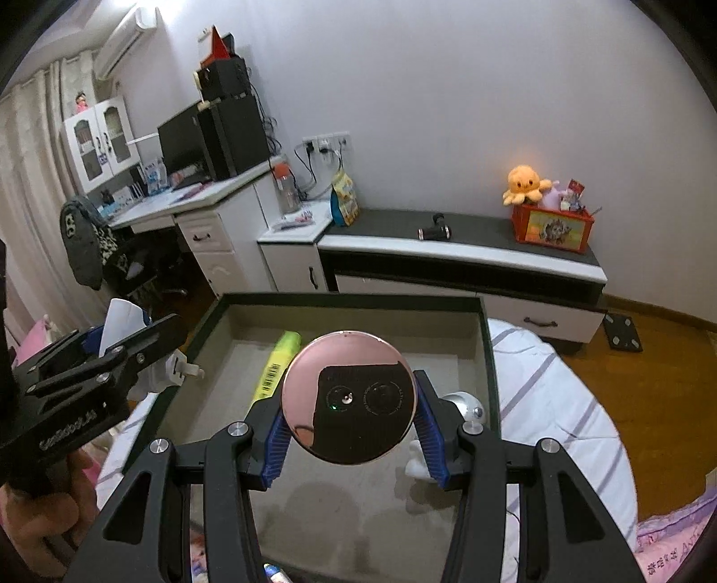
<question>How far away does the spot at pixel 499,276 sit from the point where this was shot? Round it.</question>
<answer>35 inches</answer>
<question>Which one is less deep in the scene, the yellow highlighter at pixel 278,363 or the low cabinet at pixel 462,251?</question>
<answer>The yellow highlighter</answer>
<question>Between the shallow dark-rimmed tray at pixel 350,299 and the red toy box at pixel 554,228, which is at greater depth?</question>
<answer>The red toy box</answer>
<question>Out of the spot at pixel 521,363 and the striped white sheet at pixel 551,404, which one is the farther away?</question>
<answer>The spot at pixel 521,363</answer>
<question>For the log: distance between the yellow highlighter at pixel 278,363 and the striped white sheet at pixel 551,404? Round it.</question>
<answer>10 inches</answer>
